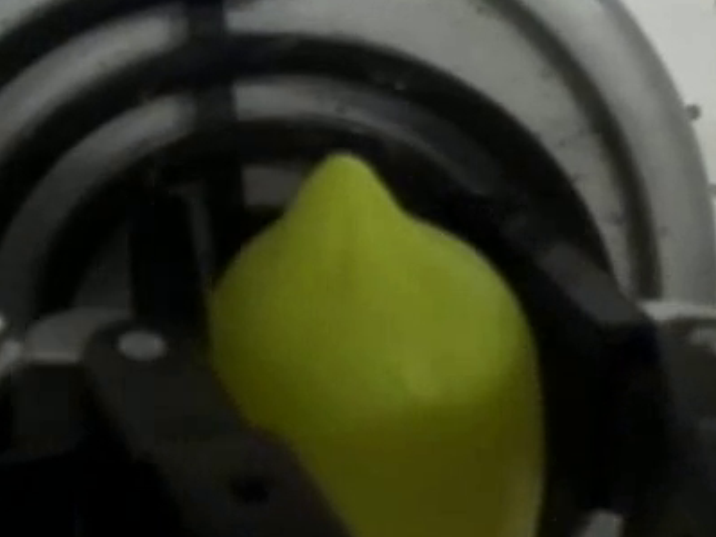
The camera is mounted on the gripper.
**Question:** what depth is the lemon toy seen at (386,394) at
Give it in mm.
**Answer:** 141 millimetres

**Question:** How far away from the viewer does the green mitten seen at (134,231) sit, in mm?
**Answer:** This photo doesn't show any green mitten.

